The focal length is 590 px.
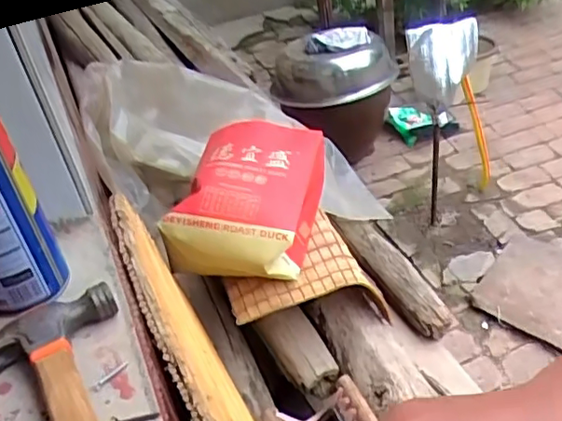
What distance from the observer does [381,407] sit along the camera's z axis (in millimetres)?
1128

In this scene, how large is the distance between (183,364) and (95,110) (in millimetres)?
1110

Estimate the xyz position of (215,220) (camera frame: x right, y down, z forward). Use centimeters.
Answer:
(-12.4, 1.8, 116.1)

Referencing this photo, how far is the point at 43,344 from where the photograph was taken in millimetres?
429

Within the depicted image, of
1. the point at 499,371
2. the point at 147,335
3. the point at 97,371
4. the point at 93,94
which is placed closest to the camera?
the point at 97,371

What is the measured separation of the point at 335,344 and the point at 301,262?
0.191 metres

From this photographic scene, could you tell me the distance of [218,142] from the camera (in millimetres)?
1355

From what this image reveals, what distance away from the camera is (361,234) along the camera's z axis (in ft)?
6.374

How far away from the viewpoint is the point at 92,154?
141.9 centimetres

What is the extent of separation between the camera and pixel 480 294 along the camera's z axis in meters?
2.194

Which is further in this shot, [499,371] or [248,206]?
[499,371]

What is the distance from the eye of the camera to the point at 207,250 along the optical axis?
1.145 m

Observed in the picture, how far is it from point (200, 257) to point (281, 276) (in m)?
0.162

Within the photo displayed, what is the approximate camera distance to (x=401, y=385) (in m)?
1.128

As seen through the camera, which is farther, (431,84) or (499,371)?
(431,84)

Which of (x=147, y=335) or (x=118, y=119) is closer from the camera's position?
(x=147, y=335)

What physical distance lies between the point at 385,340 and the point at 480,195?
68.29 inches

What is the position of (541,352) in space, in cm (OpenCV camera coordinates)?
(91.0, 49.5, 201.8)

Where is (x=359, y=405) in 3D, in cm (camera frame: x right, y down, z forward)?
(14.7, 36.3, 110.7)

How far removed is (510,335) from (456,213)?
74.6 cm

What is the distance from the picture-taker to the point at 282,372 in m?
1.244

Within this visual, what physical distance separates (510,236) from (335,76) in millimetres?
1073

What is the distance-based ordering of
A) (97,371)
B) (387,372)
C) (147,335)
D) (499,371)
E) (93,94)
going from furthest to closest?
(499,371) → (93,94) → (387,372) → (147,335) → (97,371)
